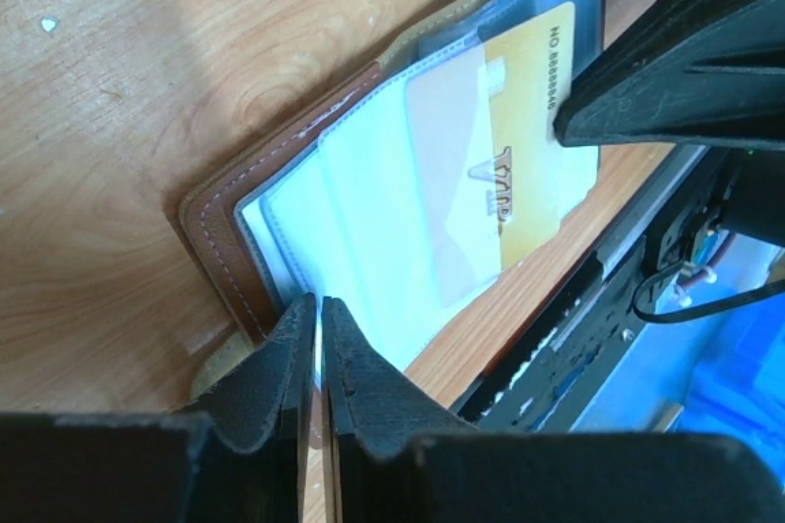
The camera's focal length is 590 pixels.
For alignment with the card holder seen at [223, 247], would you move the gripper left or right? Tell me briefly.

That's left.

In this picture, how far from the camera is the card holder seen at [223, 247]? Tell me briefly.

I'd say 0.125 meters.

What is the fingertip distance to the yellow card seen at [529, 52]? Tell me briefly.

0.090 meters.

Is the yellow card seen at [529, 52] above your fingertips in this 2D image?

Yes.

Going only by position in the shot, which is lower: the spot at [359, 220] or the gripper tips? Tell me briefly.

The gripper tips are lower in the shot.

